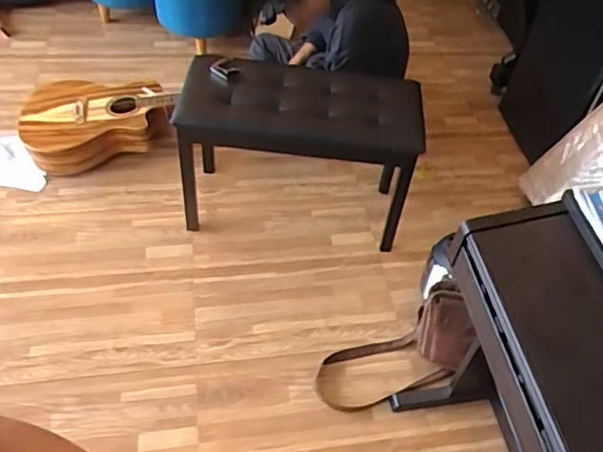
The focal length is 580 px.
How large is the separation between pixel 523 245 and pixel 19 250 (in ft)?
4.83

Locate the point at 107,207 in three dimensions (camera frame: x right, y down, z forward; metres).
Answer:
(-0.643, -0.061, 1.951)

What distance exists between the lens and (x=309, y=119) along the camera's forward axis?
1650mm

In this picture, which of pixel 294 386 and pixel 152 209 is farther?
pixel 152 209

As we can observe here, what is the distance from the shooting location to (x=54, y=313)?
1.67 m

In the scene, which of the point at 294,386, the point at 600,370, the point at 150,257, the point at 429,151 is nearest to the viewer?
the point at 600,370

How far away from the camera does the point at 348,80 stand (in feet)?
5.38

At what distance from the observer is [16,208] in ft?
6.25

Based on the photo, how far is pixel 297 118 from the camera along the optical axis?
1.64 meters

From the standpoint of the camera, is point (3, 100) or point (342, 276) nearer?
point (342, 276)

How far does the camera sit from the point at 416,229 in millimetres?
2033

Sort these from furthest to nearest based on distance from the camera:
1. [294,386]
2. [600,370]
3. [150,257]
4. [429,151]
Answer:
[429,151]
[150,257]
[294,386]
[600,370]

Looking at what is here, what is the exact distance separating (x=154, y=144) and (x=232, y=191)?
334 mm

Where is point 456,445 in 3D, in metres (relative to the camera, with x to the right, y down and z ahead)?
(0.404, 0.572, 1.505)

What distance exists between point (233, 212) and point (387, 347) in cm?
72.0

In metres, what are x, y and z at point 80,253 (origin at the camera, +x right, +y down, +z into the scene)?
(-0.678, 0.083, 1.812)

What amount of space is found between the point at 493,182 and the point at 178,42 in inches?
60.62

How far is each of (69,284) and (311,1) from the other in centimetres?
131.5

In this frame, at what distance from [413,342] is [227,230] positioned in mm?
699

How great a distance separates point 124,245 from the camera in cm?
184.3

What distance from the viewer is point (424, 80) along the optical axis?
8.579 feet

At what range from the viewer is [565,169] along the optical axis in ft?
6.36

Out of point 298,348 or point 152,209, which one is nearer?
point 298,348
